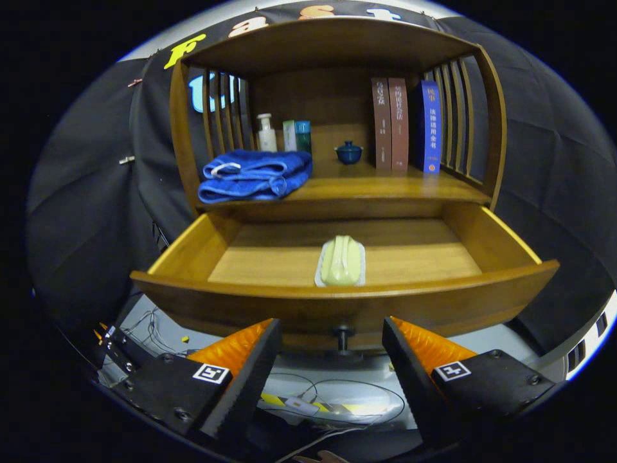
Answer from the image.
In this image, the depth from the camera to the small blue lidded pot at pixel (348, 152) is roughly 46.8 centimeters.
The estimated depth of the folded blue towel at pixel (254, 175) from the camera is 32.4 centimeters.
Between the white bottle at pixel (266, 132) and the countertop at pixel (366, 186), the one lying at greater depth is the white bottle.
